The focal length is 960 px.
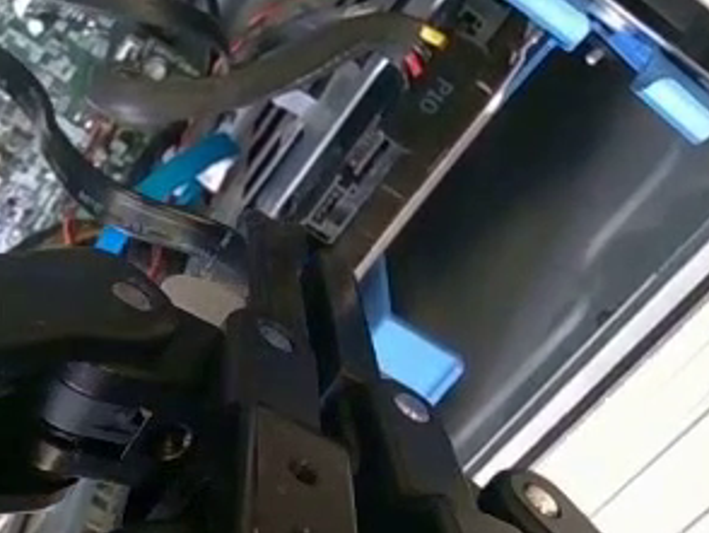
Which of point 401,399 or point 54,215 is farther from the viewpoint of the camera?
point 54,215

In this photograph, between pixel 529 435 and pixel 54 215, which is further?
pixel 54 215

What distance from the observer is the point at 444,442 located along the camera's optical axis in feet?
0.402

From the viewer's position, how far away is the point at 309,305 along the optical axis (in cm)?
14.6

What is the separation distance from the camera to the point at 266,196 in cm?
21.8

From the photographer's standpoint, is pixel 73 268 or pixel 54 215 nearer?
pixel 73 268

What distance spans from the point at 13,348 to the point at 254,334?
1.38 inches

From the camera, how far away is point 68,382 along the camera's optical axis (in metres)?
0.105

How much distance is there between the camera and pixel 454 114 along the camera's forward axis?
0.193m

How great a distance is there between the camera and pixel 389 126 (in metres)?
0.193

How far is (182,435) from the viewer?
11.5 cm

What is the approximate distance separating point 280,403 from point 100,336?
22 mm

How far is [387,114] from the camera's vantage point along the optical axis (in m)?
0.192

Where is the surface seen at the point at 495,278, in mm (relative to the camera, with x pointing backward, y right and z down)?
(-263, 37, 4)

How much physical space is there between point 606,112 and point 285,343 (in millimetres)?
164

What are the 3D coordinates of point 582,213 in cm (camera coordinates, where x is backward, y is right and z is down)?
(-24.4, 5.6, -1.3)

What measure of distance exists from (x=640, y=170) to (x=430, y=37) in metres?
0.076
